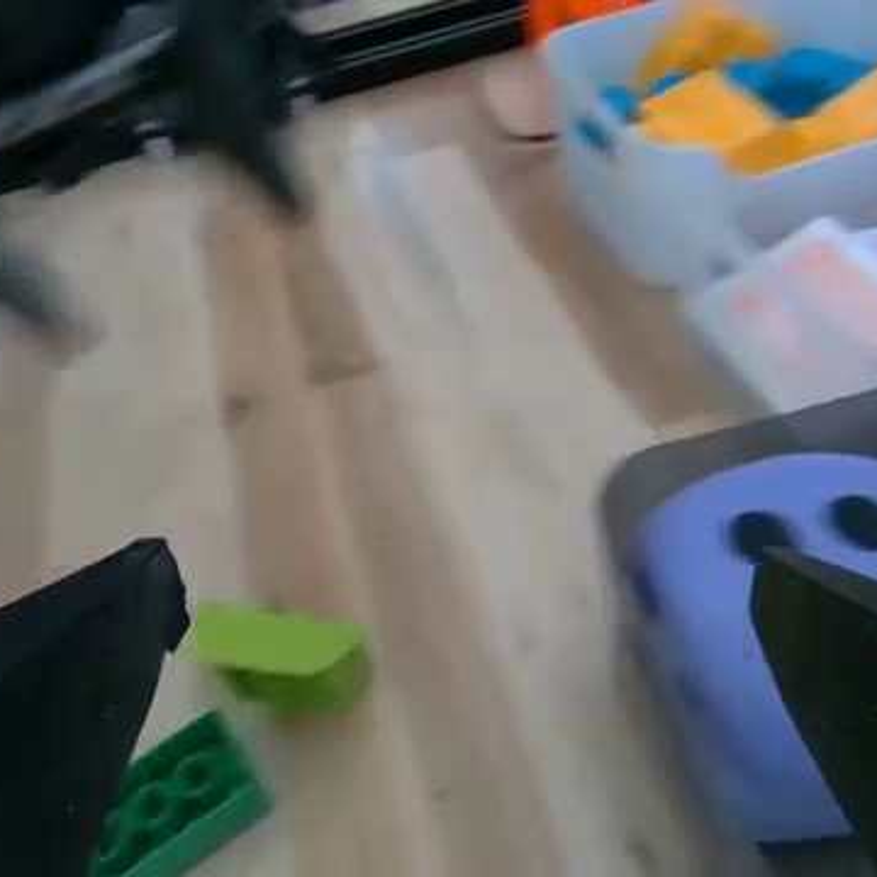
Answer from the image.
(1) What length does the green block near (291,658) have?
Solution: about 5.9 cm
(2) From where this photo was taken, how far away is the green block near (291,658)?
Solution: about 25.9 cm
